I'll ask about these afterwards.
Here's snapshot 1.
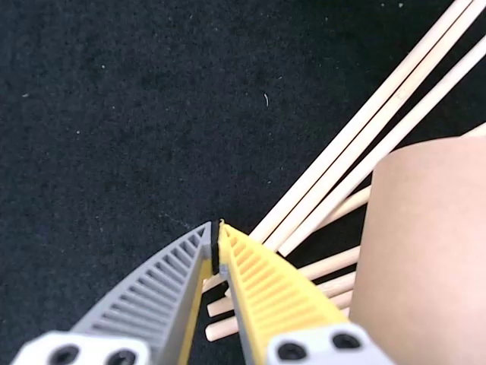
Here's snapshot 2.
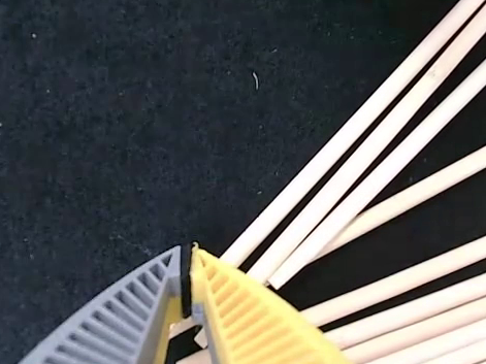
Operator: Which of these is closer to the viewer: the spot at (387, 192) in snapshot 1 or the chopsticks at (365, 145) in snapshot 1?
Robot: The spot at (387, 192) in snapshot 1 is closer to the camera.
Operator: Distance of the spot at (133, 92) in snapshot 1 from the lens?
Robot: The depth is 13.6 cm.
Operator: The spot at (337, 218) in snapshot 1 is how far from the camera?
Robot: The depth is 13.9 cm.
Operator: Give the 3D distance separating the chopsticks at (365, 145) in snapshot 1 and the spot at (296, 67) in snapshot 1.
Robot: Around 4.2 cm, point to point.
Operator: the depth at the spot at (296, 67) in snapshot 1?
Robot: 14.2 cm or so.
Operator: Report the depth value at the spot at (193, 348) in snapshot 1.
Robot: 13.2 cm.
